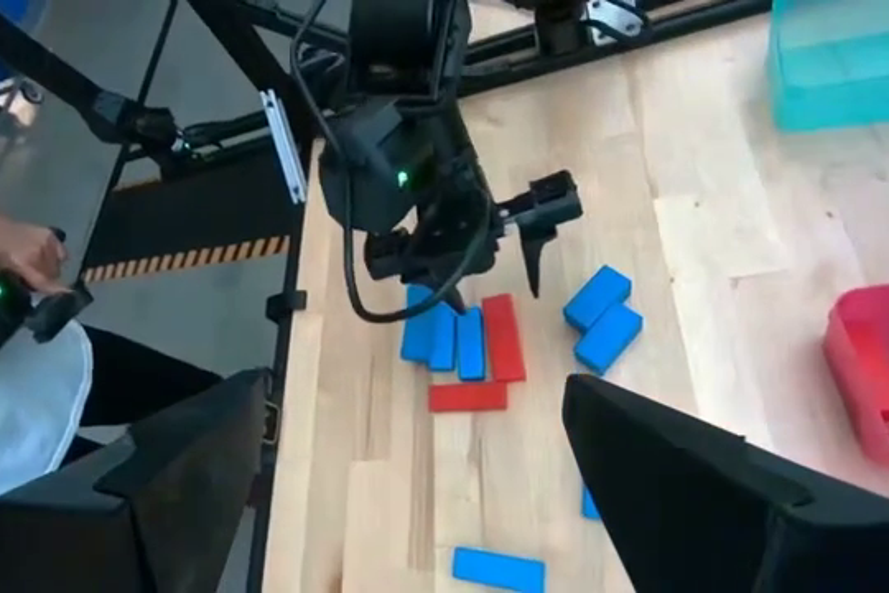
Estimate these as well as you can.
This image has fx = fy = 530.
Query: Align with the blue block at pixel (605, 290): left or right?
Result: right
Query: How far past the fingertips, in the pointing direction, is the blue block at pixel (605, 290)? Report lengths in centimeters.
Result: 37.0 centimeters
